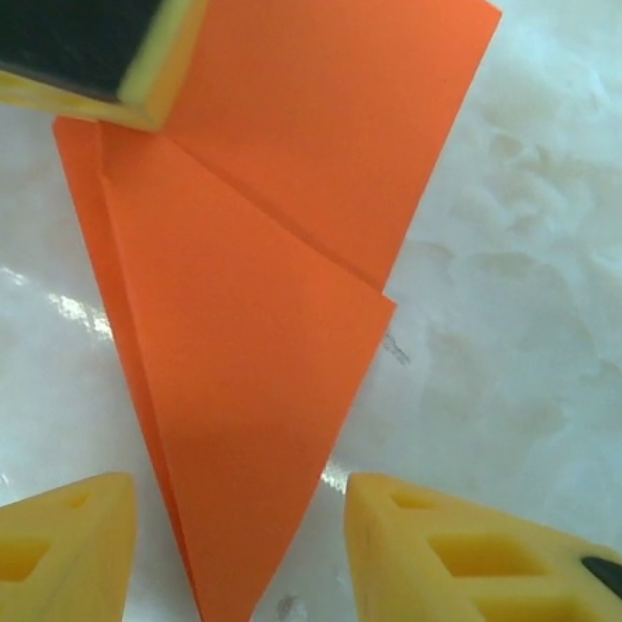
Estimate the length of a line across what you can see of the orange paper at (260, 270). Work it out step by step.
True size ~ 8.2 cm
Endpoints: (74, 202), (388, 317)
Size in the image = sqrt((388 - 74)**2 + (317 - 202)**2) = 334 px
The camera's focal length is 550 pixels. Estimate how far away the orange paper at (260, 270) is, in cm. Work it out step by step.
Distance from the camera = focal length * true size / size in the image = 550 * 8.2 / 334 = 13.5 cm
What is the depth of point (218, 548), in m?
0.119
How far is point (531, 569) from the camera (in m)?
0.063
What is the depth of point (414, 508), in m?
0.076
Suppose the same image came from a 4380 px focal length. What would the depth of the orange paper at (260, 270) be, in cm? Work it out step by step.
Distance from the camera = focal length * true size / size in the image = 4380 * 8.2 / 334 = 107.5 cm
